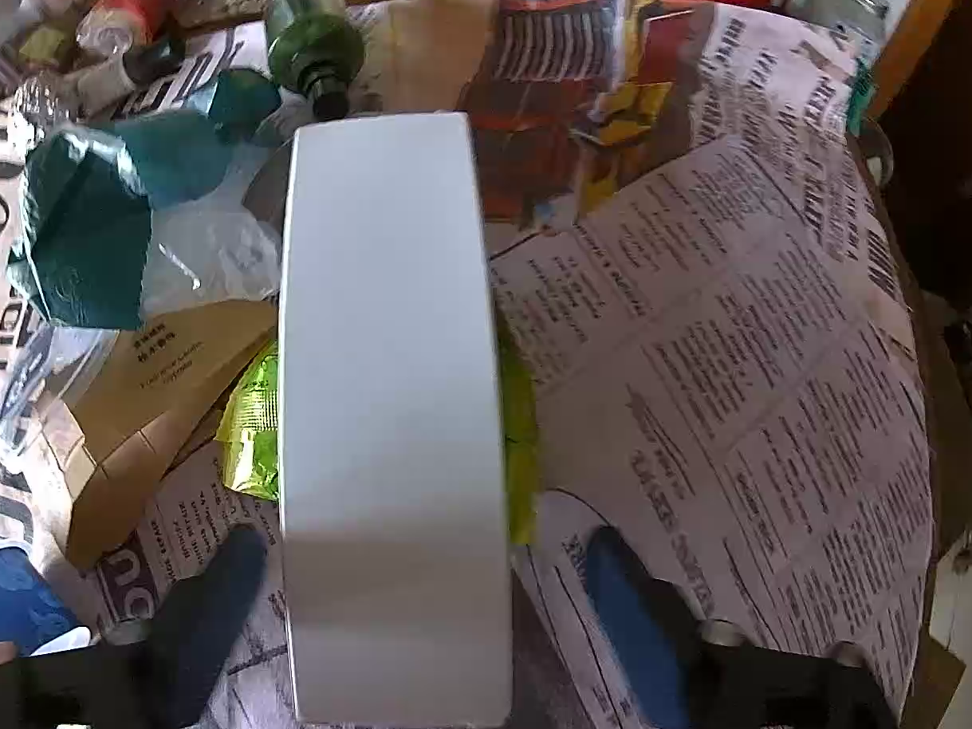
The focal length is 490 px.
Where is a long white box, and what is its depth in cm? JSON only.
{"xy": [390, 405], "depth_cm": 10.8}
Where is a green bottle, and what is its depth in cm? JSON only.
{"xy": [315, 42], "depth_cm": 14.8}
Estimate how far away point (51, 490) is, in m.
0.125
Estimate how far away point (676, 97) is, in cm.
16.0
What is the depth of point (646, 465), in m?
0.132
